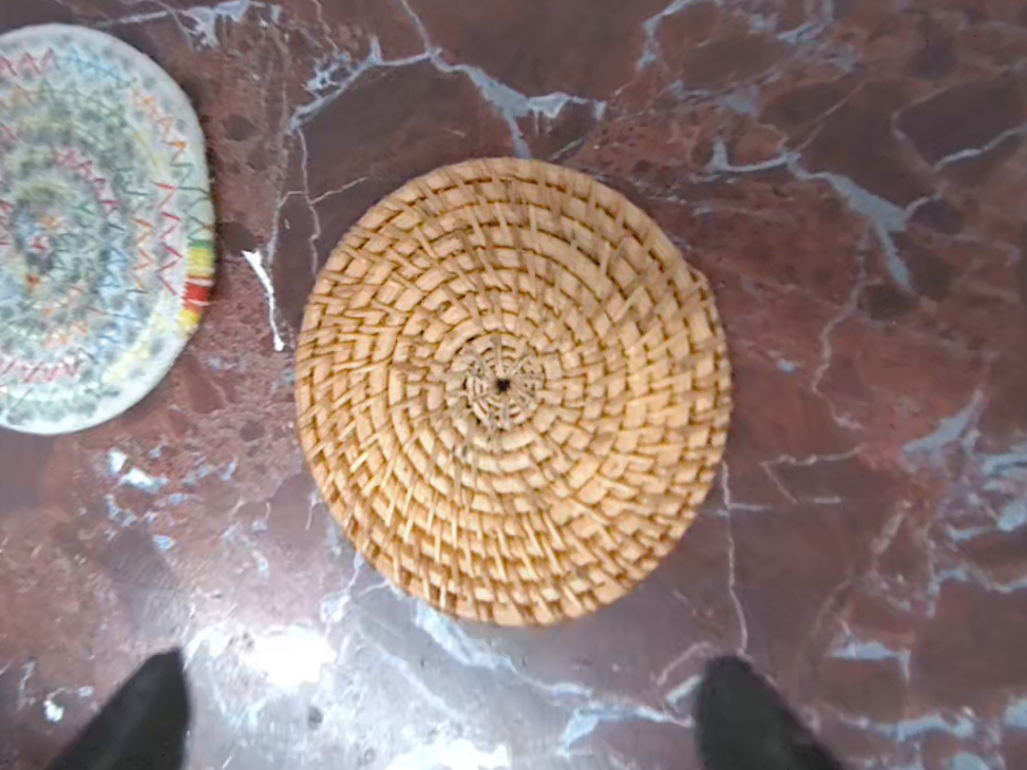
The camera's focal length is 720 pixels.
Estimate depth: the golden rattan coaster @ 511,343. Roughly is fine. 18 centimeters
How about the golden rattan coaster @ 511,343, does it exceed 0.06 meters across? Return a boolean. true
